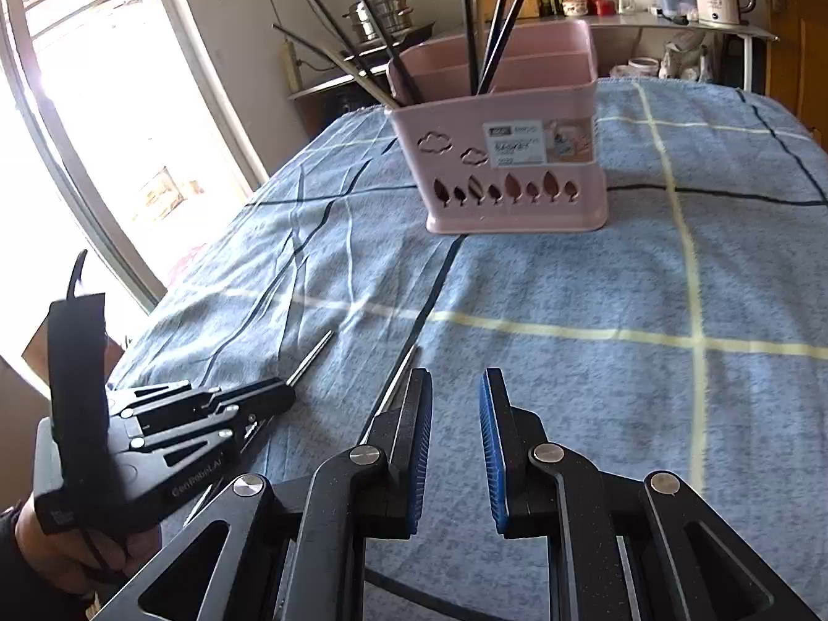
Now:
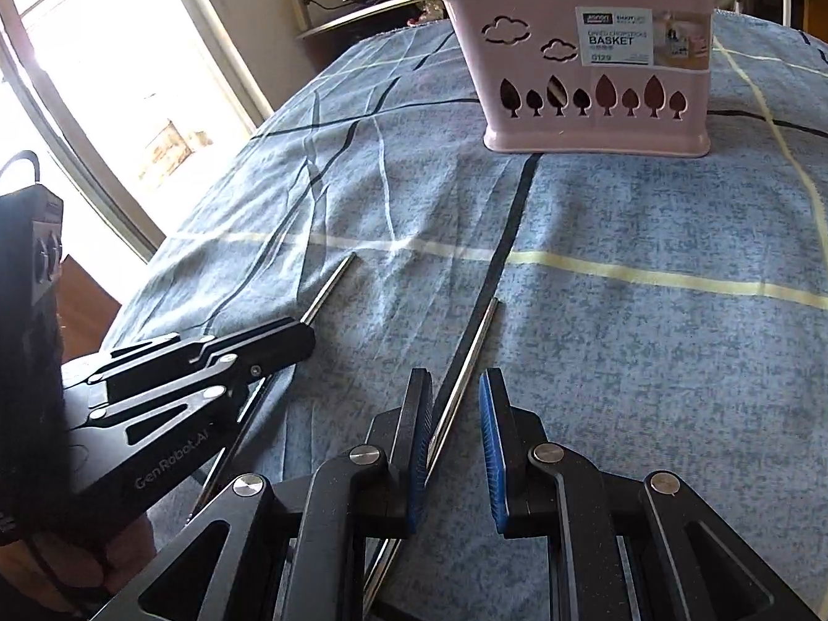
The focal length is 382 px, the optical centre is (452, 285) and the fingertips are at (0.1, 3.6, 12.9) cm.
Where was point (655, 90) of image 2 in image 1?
[551, 182]
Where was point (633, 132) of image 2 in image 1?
[537, 215]
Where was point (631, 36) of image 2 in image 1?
[527, 142]
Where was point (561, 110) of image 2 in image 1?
[480, 201]
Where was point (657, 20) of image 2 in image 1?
[546, 128]
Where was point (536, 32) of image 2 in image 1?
[456, 144]
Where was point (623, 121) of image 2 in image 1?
[529, 207]
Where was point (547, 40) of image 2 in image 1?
[464, 149]
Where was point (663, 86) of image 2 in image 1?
[556, 178]
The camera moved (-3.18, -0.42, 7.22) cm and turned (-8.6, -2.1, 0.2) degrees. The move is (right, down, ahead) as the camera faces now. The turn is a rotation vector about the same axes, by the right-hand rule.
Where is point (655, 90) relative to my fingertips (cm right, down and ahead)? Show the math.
Same point in image 1: (551, 182)
Lens distortion: too large to triangulate
Depth ≈ 16.4 cm
Right of the camera ≈ 10.9 cm
Down from the camera ≈ -10.5 cm
From the fingertips = (right, down, depth) − fingertips = (10.9, -10.5, 16.4) − (0.1, 3.6, 12.9) = (10.8, -14.1, 3.5) cm
If I closed now, would that point be between the fingertips? no
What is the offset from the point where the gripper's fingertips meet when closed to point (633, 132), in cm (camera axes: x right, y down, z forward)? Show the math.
Same point in image 1: (537, 215)
Lens distortion: too large to triangulate
Depth ≈ 18.8 cm
Right of the camera ≈ 10.3 cm
Down from the camera ≈ -8.8 cm
From the fingertips = (right, down, depth) − fingertips = (10.3, -8.8, 18.8) − (0.1, 3.6, 12.9) = (10.2, -12.4, 5.9) cm
If I closed now, would that point be between the fingertips? no
